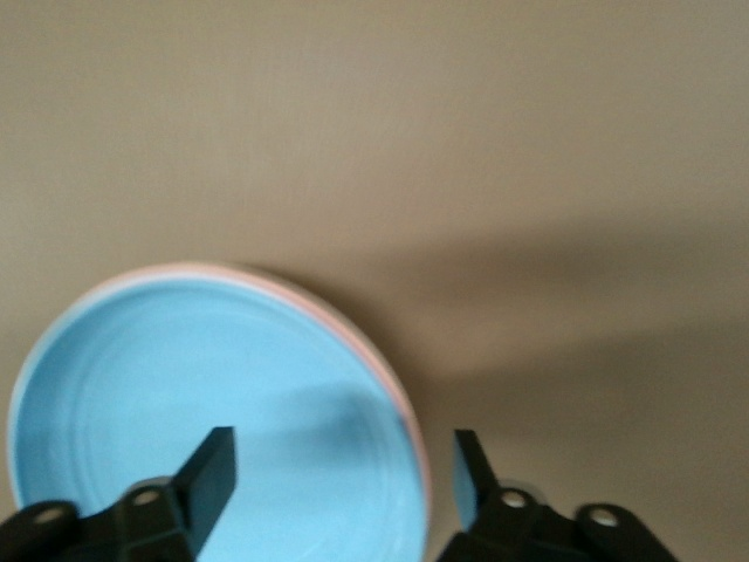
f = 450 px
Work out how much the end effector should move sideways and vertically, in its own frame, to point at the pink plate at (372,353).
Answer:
You'd move 0.9 centimetres right and 2.3 centimetres up.
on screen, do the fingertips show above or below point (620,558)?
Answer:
In the camera image, the fingertips are above point (620,558).
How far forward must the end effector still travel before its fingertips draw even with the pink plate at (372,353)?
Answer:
Estimated 4.3 centimetres.
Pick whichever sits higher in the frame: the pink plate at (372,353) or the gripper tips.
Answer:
In the frame, the pink plate at (372,353) appears higher than the gripper tips.
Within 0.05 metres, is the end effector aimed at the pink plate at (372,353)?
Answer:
yes
